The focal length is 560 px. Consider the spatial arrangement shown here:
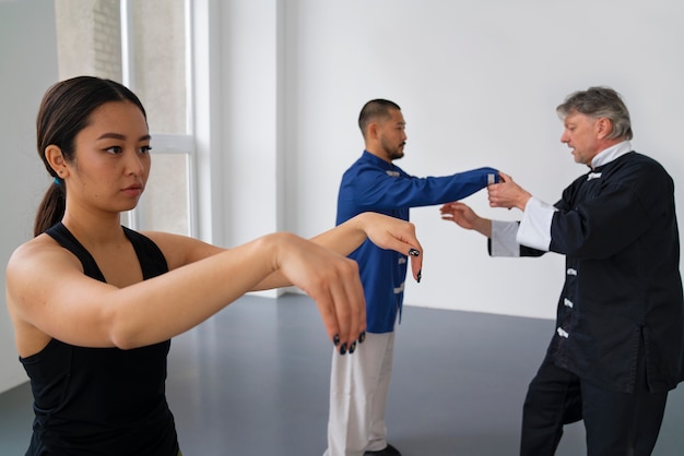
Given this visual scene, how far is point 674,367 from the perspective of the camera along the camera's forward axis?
194 centimetres

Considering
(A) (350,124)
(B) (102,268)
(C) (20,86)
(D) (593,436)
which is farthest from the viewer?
(A) (350,124)

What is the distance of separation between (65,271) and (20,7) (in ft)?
10.0

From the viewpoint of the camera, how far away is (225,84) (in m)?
5.45

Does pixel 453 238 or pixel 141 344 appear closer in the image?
pixel 141 344

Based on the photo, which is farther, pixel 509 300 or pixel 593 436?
pixel 509 300

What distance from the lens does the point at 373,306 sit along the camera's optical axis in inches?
99.3

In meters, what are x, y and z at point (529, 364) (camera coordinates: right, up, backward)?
(1.29, -0.94, -3.82)

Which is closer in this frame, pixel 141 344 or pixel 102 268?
pixel 141 344

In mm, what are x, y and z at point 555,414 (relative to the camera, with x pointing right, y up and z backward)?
(850, -742, -2215)

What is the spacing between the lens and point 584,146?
2.16m

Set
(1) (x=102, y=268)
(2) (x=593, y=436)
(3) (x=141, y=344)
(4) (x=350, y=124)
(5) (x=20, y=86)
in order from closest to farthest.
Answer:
(3) (x=141, y=344) < (1) (x=102, y=268) < (2) (x=593, y=436) < (5) (x=20, y=86) < (4) (x=350, y=124)

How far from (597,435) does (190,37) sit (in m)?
4.81

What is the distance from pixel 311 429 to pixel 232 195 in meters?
3.18

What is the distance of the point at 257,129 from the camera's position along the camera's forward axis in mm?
5391

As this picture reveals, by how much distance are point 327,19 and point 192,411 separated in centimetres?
383

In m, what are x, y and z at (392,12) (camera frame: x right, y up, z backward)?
(0.46, 1.97, -5.09)

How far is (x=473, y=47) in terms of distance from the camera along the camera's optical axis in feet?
16.0

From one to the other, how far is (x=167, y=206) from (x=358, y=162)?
10.3ft

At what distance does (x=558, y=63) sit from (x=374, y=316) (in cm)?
329

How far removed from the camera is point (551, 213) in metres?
2.08

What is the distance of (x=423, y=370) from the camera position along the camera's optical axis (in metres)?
3.68

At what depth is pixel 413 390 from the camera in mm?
3379
